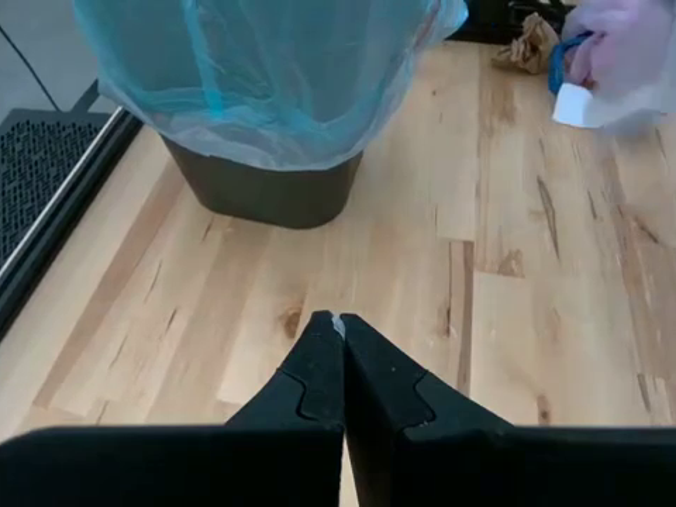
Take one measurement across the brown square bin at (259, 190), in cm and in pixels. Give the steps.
Actual size: about 14.5 cm
Edge pixels: (186, 179), (350, 192)
Size in the image = sqrt((350 - 186)^2 + (192 - 179)^2) = 165 px
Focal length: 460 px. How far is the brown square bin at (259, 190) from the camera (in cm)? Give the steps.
Depth = focal length * actual size / size in the image = 460 * 14.5 / 165 = 40.4 cm
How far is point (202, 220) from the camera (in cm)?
42.9
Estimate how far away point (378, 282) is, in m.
0.382
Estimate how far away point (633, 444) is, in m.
0.035
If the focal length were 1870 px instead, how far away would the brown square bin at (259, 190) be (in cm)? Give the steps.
Depth = focal length * actual size / size in the image = 1870 * 14.5 / 165 = 164.3 cm
